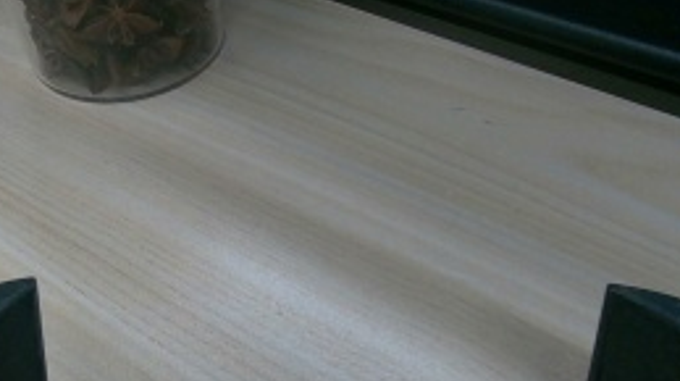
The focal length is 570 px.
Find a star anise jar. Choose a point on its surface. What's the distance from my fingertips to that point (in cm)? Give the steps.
Where the fingertips would meet: at (309, 293), depth ≈ 11.2 cm
Star anise jar: at (116, 3), depth ≈ 15.4 cm
Ahead = object depth - fingertip depth = 15.4 - 11.2 = 4.2 cm
Right of the fingertips ≈ -4.9 cm
Down from the fingertips ≈ -7.6 cm
Distance = sqrt(ahead^2 + right^2 + down^2) = sqrt(4.2^2 + (-4.9)^2 + (-7.6)^2) = 10.0 cm
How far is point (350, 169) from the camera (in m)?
0.15
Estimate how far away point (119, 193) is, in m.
0.15
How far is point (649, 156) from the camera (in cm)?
15.0
